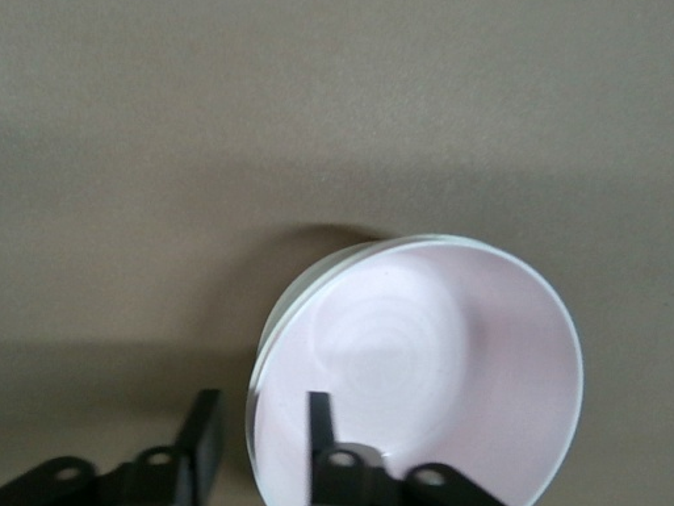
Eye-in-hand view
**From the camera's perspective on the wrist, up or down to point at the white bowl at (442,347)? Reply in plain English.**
Up, in its own frame.

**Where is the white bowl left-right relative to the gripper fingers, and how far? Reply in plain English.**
Probably 69 mm right.

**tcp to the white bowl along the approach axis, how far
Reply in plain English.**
Around 42 mm forward.

